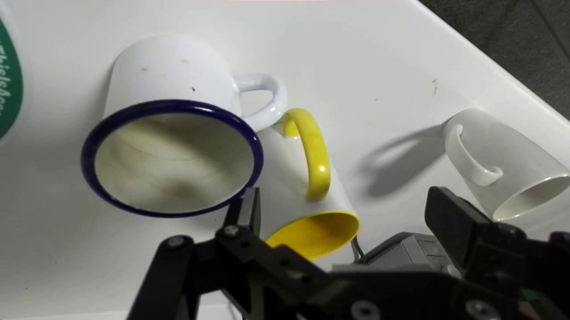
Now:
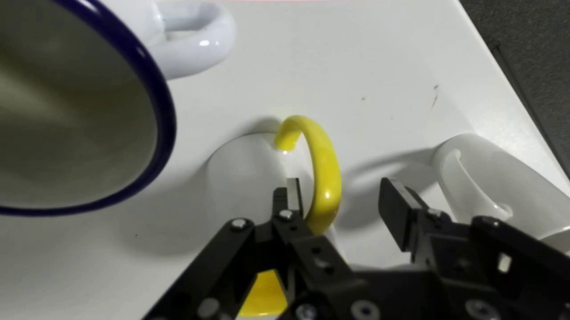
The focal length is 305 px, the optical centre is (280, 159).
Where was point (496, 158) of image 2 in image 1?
[493, 129]
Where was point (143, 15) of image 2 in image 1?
[231, 92]
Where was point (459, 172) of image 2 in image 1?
[459, 146]
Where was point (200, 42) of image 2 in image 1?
[271, 109]
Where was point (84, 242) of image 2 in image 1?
[179, 231]
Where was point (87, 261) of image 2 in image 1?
hidden
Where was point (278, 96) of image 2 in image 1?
[311, 109]
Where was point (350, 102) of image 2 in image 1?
[366, 103]
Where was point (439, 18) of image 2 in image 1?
[428, 34]
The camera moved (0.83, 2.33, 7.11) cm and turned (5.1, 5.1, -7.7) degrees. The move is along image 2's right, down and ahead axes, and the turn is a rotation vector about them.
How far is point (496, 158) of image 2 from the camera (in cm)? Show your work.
Same point in image 1: (493, 129)
Lens distortion: small
With the camera's turn undone = (493, 129) rotated by (-5.1, -5.1, 7.7) degrees = (455, 182)
Shift in x = 455 - 496 = -41 px
Pixels from centre = 455 - 280 = 175 px
Depth = (focal length * move right - pixels from centre * move ahead) / shift = (305 * 0.83 - 175 * 7.11) / (-41) = (253.15 - 1244.25) / (-41) = -991.1 / (-41) = 24.2 cm
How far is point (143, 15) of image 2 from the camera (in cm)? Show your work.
Same point in image 1: (231, 92)
Lens distortion: small
With the camera's turn undone = (231, 92) rotated by (-5.1, -5.1, 7.7) degrees = (211, 111)
Shift in y = 111 - 15 = 96 px
Pixels from centre = 111 - 159 = -48 px
Depth = (focal length * move down - pixels from centre * move ahead) / shift = (305 * 2.33 - (-48) * 7.11) / 96 = (710.65 - (-341.28)) / 96 = 1051.93 / 96 = 11.0 cm
